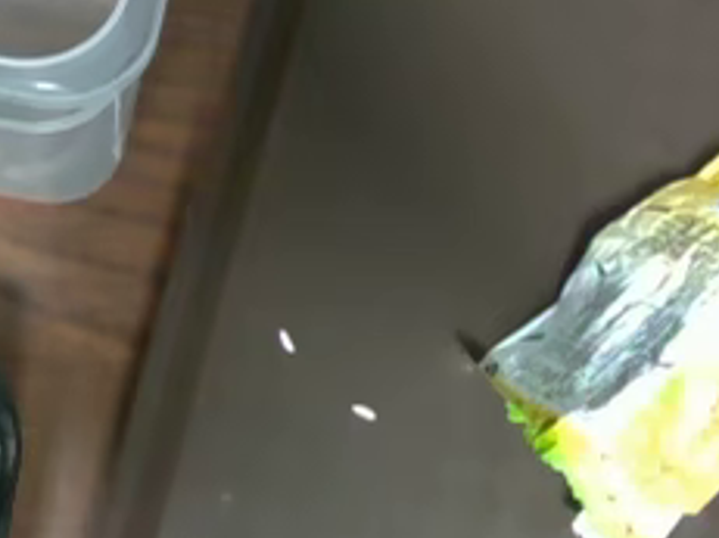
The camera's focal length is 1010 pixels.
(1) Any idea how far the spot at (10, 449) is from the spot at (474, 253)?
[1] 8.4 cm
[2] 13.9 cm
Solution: [2]
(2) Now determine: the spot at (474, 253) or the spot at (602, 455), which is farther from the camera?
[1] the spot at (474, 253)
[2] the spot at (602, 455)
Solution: [1]
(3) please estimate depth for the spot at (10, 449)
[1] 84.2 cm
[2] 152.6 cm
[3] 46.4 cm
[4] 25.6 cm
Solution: [4]
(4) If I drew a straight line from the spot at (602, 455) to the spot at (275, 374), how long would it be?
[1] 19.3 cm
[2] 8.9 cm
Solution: [2]
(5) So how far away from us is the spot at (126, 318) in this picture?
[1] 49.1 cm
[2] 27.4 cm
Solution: [2]
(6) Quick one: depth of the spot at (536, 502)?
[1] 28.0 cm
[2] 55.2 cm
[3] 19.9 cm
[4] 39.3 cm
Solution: [1]
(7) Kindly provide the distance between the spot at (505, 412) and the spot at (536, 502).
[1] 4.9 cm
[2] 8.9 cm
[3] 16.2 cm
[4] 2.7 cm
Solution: [4]
